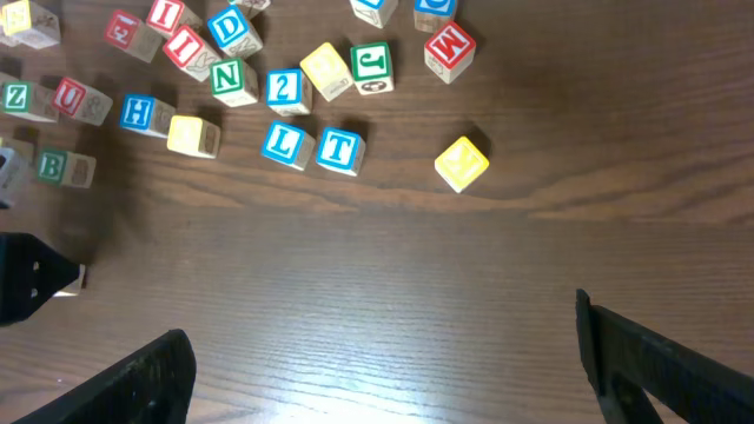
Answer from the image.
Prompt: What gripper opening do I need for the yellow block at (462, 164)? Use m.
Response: Close to 0.031 meters.

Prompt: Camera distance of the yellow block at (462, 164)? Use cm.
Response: About 28.6 centimeters.

